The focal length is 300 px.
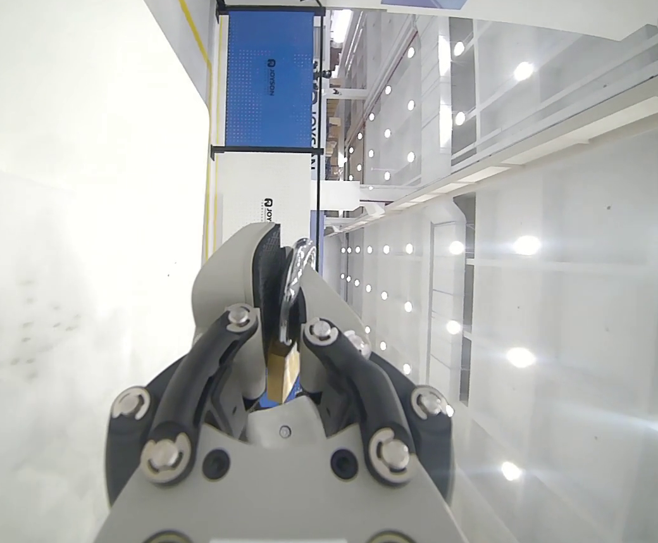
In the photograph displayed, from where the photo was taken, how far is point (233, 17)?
2.661 meters

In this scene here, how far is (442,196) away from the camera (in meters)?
7.611

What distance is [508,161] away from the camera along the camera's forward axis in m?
6.022

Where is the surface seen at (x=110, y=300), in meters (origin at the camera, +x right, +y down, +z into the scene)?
(-0.227, 0.031, 0.286)

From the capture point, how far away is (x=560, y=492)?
208.82 inches

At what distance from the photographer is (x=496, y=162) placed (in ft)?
19.863

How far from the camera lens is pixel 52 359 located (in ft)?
0.684

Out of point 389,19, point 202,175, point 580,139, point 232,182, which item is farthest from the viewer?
point 389,19

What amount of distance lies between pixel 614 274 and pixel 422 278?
149.15 inches

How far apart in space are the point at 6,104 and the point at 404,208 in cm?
890.9

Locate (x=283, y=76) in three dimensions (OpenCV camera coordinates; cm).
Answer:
(-42.7, -189.3, 278.8)

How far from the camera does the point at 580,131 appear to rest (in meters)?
4.910

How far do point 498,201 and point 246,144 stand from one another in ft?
18.637

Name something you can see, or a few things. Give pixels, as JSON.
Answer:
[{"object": "steel shackle", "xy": [298, 272]}]

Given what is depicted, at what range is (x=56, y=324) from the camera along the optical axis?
0.210 m

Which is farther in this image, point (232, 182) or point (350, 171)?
point (350, 171)

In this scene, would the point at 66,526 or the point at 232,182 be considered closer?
the point at 66,526

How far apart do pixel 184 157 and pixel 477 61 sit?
7.527 meters
